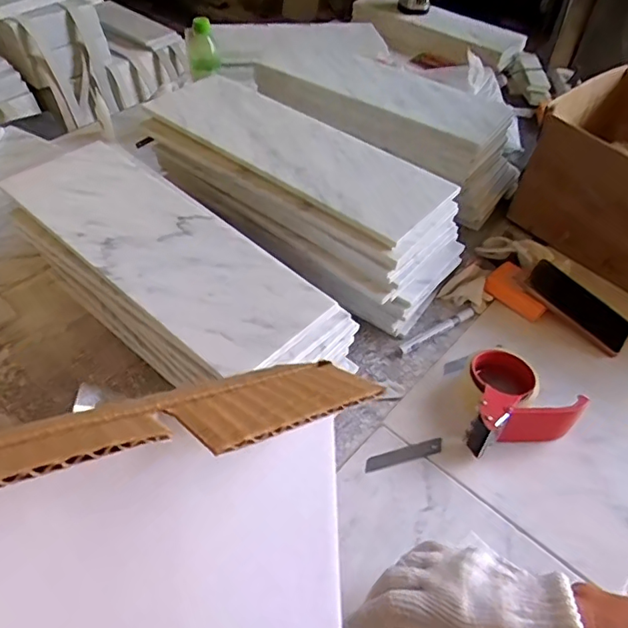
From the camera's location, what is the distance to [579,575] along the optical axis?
56.0 centimetres

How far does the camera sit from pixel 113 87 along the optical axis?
2108 mm

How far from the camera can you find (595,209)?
782mm

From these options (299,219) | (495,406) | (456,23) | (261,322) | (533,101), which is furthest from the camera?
(456,23)

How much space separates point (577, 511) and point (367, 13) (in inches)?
58.69

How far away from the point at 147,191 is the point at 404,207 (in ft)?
1.11

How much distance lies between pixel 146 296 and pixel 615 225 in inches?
26.15

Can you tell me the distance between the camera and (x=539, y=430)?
624 millimetres

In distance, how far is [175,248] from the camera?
0.63m

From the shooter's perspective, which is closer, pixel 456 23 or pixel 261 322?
pixel 261 322

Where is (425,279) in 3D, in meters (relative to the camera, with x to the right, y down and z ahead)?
(0.150, -0.047, 0.712)

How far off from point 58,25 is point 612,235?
198.0cm

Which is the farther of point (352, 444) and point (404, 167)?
point (404, 167)

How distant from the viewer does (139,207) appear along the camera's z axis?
2.221ft

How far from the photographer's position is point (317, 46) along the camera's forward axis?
3.631 feet

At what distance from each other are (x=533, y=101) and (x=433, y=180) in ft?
2.57

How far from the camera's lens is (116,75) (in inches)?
83.06

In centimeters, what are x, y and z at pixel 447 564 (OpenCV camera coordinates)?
(9.6, 18.2, 38.4)

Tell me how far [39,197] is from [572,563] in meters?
0.77

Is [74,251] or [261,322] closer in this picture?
[261,322]

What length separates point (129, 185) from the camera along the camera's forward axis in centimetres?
70.6

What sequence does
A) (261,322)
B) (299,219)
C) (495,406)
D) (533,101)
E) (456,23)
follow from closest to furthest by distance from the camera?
1. (261,322)
2. (495,406)
3. (299,219)
4. (533,101)
5. (456,23)

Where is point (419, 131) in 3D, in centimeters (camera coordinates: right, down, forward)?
(17.9, -31.1, 90.0)
